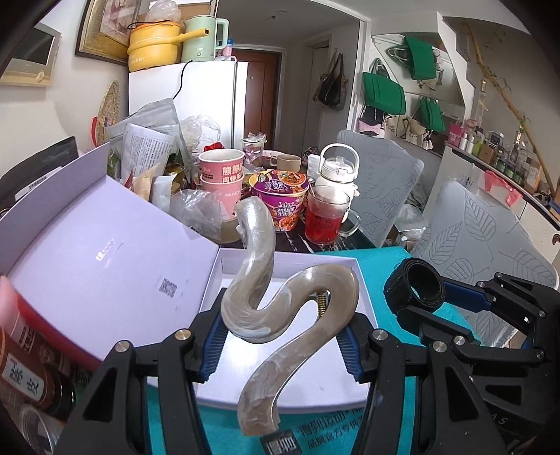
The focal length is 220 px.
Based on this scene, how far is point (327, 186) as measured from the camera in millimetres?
453

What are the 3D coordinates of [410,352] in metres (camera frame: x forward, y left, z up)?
(0.064, -0.052, -0.046)

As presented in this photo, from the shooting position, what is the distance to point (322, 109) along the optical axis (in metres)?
2.148

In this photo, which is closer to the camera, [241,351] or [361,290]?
[241,351]

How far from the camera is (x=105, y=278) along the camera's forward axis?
167 mm

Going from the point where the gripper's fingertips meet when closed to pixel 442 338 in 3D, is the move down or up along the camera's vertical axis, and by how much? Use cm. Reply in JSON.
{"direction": "down", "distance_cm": 2.1}

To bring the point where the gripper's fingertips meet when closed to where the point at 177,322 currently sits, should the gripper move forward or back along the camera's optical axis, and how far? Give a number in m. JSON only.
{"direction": "forward", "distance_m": 0.069}

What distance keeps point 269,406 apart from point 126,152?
0.518 metres

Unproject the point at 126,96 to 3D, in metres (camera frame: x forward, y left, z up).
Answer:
(0.581, 0.637, 0.590)

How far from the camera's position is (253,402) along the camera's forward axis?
2.62 inches

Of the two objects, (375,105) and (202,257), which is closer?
(202,257)

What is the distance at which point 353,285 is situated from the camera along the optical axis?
91 mm

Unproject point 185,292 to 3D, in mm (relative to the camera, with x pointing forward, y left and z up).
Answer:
(232, 110, -66)

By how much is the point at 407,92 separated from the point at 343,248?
2.200 m

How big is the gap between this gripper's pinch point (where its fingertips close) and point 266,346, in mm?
169

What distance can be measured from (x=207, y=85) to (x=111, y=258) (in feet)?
2.622

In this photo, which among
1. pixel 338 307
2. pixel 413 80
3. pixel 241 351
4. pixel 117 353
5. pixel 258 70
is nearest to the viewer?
pixel 117 353

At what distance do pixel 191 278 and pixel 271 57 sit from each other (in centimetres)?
401.1

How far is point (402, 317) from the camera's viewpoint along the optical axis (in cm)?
11.3

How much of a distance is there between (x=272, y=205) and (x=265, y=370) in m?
0.380

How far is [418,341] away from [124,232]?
17.83 inches

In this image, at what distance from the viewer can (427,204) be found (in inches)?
57.14

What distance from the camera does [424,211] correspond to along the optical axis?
1490 mm

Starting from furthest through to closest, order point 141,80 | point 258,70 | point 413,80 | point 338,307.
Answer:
point 258,70, point 413,80, point 141,80, point 338,307

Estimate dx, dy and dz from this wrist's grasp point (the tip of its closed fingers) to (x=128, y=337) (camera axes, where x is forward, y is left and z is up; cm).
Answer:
(2.0, 14.3, -6.2)

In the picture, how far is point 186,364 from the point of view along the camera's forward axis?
0.063 m
